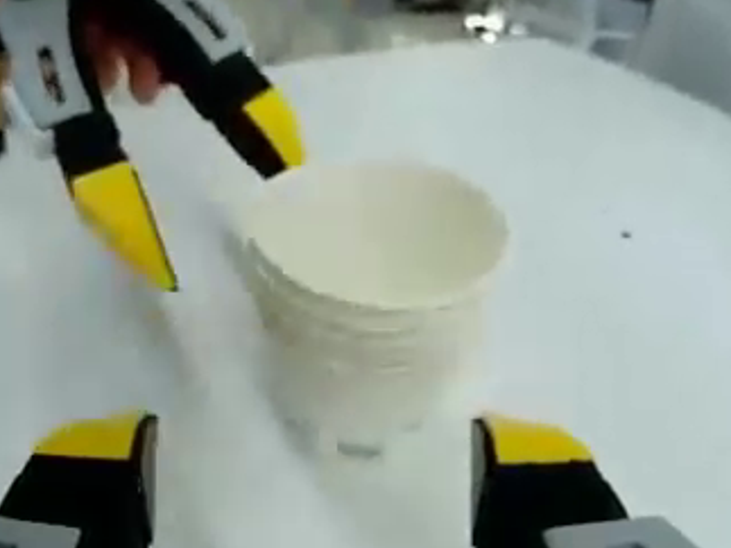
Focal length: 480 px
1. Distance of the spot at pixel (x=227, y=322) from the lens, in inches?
9.9
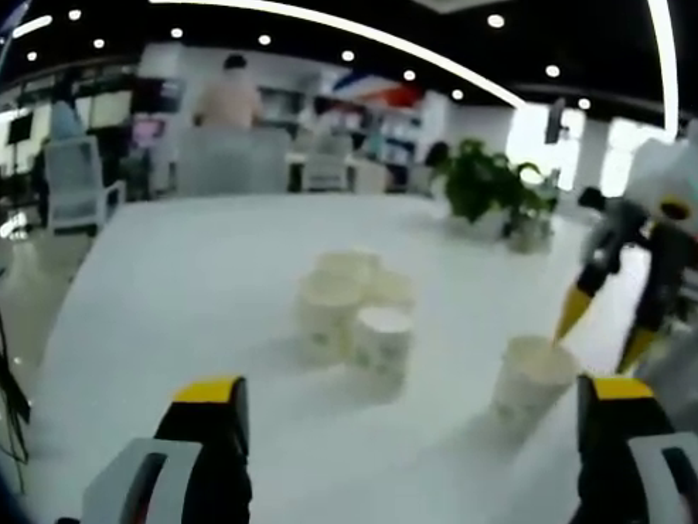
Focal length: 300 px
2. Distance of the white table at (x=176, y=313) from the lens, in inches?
14.5
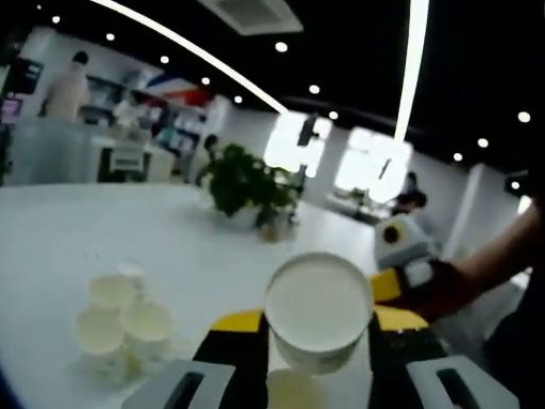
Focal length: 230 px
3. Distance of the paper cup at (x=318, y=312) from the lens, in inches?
3.7
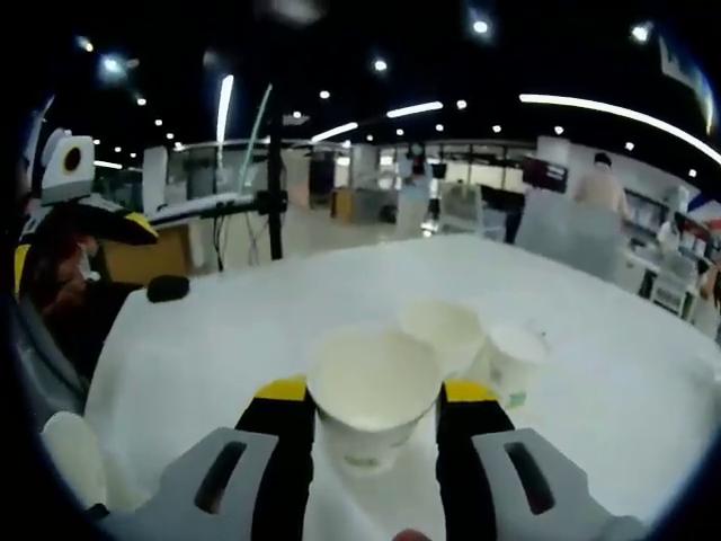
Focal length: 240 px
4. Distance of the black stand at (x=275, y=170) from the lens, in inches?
22.1
